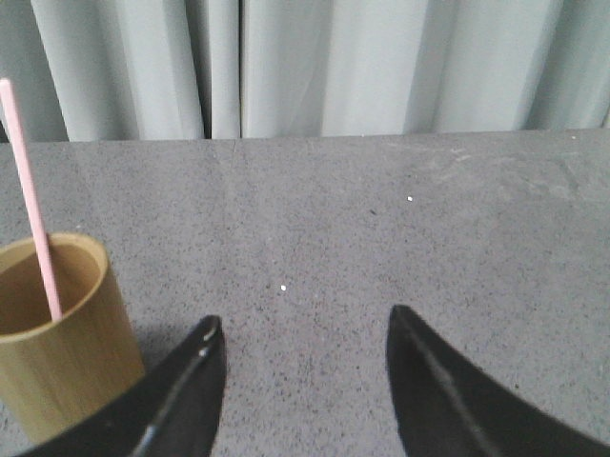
Please report the distance between the lens and the surface at [432, 217]. No need to be exact.
Answer:
Around 52 cm.
Find the real distance, not the image one, between the surface at [432, 217] and the surface at [313, 416]. No need to be exact.
Answer:
Straight line: 27 cm.
what depth is the surface at [602, 37] at
No need to be exact.
Answer:
The depth is 64 cm.
quick check: the surface at [402, 254] or the surface at [427, 120] closer to cam?
Answer:
Closer: the surface at [402, 254]
is the surface at [313, 416] closer than 15 cm to the camera
Reply YES or NO.
Answer:
NO.
The surface at [111, 427] and the surface at [25, 107]: how much farther off is the second one? No need to be exact.
Answer:
Just about 58 cm.
